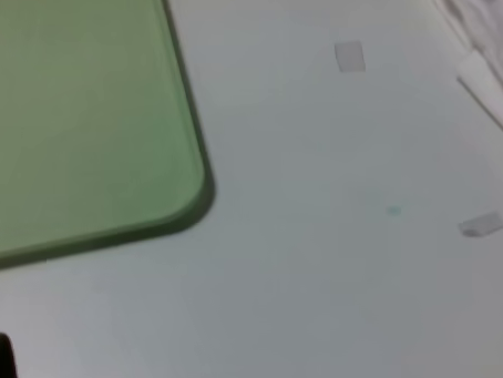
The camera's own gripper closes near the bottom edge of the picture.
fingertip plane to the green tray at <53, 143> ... 12.5 inches.
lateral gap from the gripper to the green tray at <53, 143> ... 5.4 inches left.
